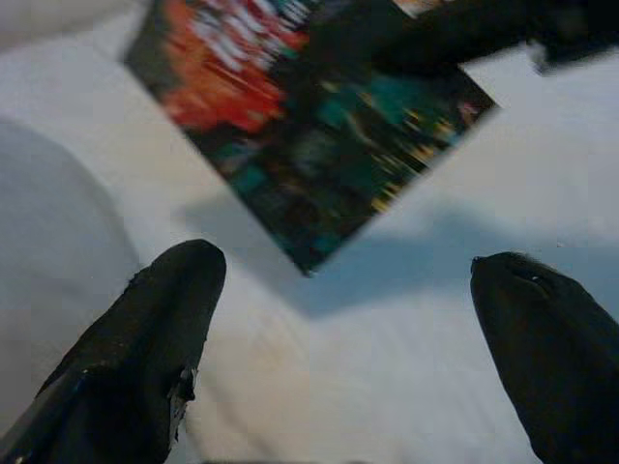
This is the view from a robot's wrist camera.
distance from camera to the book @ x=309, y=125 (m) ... 0.252
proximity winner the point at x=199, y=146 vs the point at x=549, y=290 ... point at x=549, y=290
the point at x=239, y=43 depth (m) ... 0.258
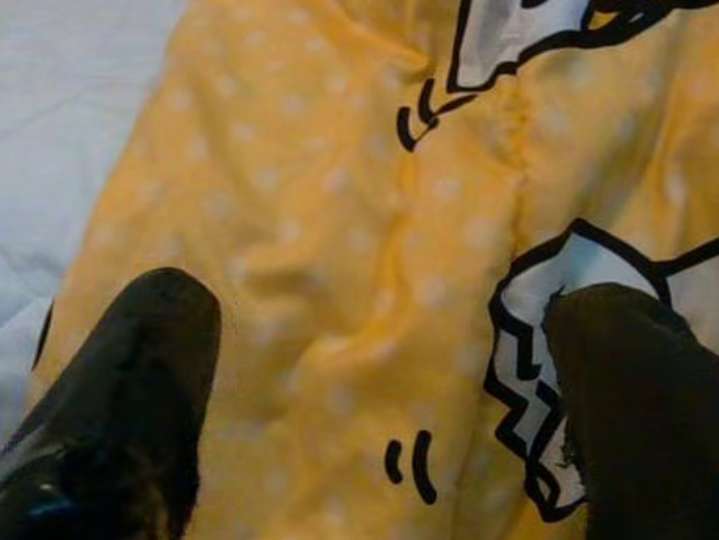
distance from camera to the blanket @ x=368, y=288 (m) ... 0.235
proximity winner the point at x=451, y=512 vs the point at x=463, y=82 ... point at x=451, y=512
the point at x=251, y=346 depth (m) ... 0.229
